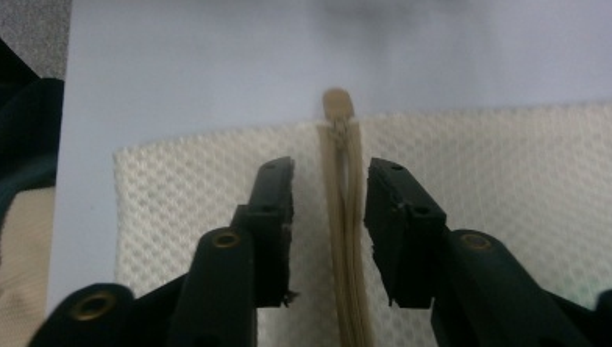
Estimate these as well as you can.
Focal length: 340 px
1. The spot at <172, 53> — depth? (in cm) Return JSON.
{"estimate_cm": 14.1}
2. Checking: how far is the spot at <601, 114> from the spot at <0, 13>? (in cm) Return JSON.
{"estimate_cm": 115.9}
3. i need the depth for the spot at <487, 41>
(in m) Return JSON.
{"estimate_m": 0.144}
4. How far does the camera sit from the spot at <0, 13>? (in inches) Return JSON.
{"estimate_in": 31.8}
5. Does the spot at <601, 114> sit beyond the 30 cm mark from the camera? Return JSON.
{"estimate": false}
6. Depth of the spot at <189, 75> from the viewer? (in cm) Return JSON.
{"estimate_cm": 13.9}
